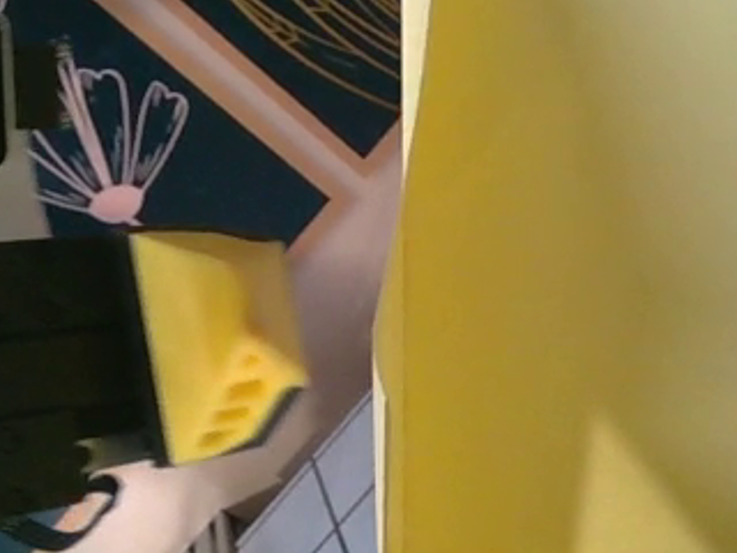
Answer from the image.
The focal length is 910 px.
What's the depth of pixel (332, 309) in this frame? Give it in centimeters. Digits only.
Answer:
79.1
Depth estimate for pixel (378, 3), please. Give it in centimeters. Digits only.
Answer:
73.6
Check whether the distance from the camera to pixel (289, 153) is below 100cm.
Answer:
yes
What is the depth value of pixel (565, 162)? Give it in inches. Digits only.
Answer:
4.1
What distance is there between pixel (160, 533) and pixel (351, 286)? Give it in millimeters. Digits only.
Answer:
286
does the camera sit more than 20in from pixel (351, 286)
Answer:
yes
